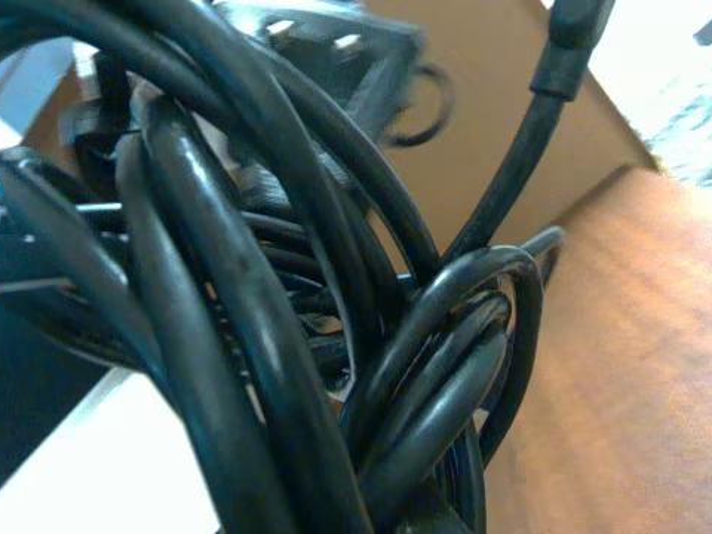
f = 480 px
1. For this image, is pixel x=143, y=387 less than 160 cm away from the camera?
Yep.
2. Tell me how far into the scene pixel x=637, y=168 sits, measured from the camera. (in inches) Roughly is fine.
Approximately 31 in.
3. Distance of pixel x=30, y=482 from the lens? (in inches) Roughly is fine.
Approximately 23 in.
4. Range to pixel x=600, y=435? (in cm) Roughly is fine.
Approximately 48 cm.
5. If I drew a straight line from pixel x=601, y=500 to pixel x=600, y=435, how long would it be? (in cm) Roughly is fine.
Approximately 7 cm.
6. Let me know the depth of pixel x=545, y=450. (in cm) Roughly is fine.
Approximately 52 cm.
